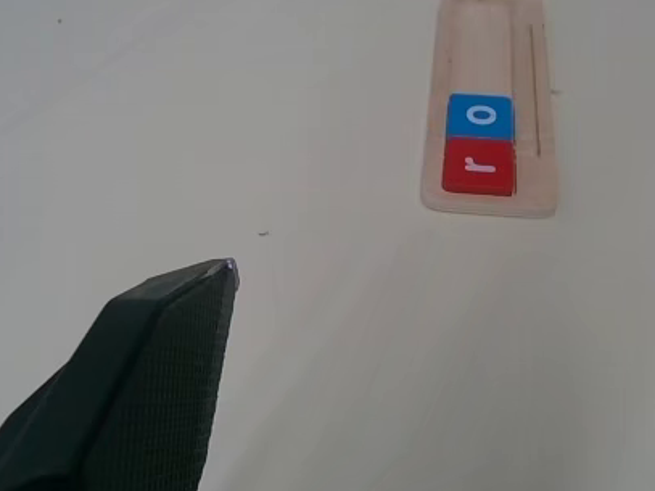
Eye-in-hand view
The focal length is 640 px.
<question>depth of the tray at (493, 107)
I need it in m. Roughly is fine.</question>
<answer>0.29 m</answer>
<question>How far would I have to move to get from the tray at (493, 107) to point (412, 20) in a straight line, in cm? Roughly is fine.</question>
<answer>10 cm</answer>
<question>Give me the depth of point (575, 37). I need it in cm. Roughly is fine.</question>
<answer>33 cm</answer>
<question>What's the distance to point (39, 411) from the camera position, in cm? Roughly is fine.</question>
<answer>7 cm</answer>
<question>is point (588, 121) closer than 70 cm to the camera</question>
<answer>Yes</answer>
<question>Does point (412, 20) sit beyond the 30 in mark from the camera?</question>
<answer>No</answer>
